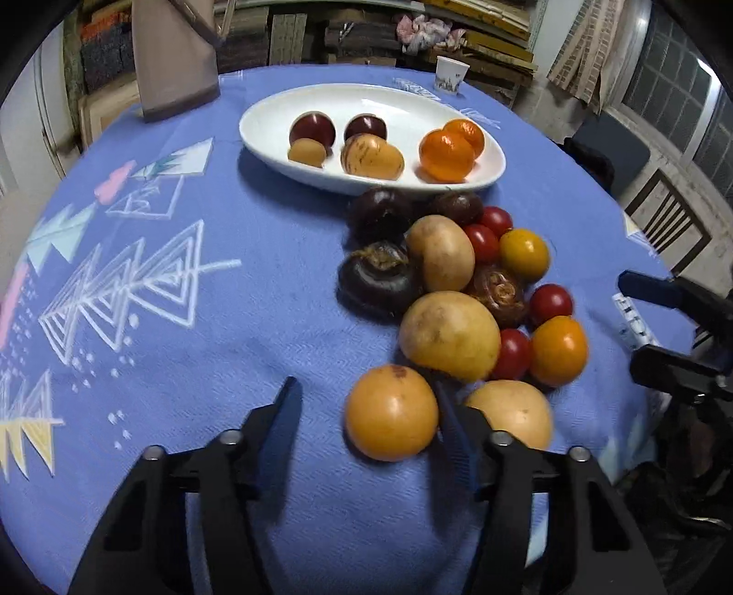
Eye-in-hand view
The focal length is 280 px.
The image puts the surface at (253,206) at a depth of 7.3 inches.
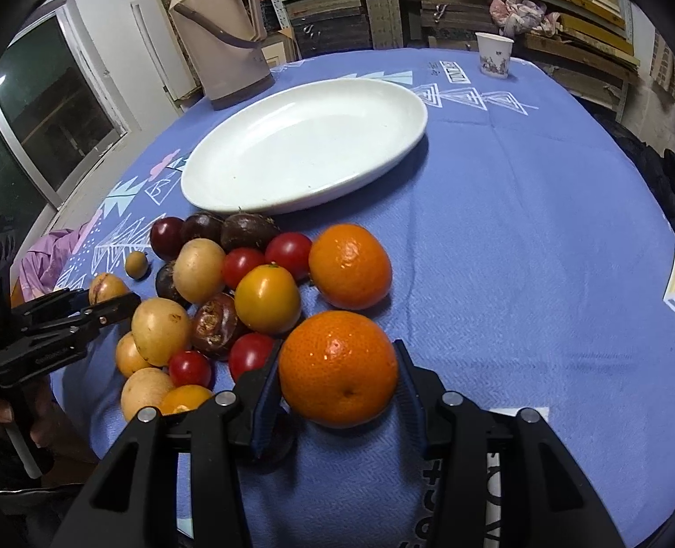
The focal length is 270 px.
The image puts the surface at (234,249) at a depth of 6.6 inches.
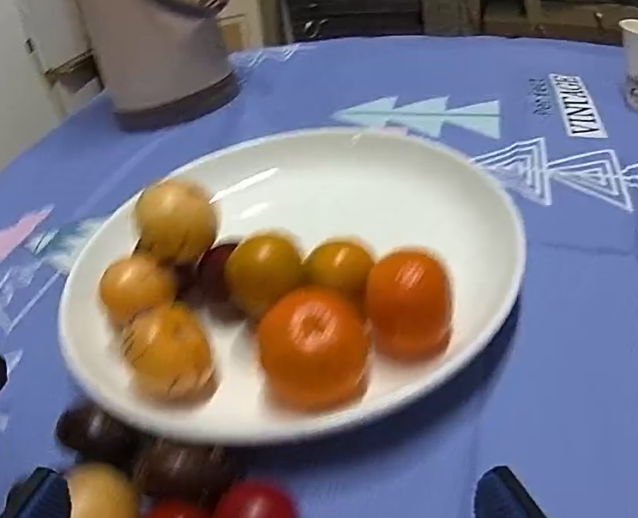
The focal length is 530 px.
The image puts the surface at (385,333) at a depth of 8.9 inches.
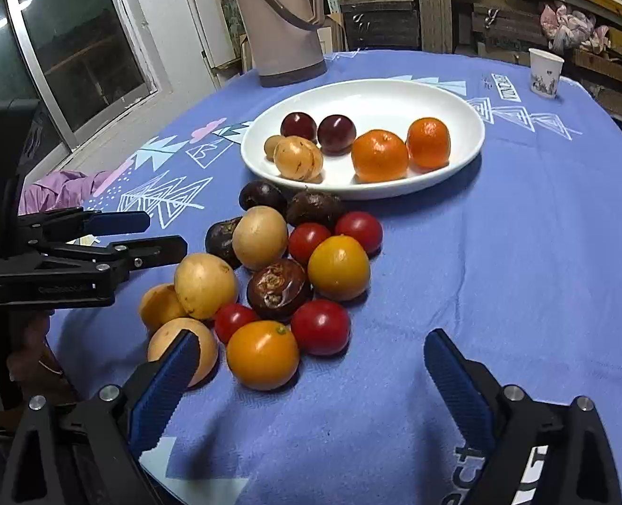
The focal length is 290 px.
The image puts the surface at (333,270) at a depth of 6.3 inches.
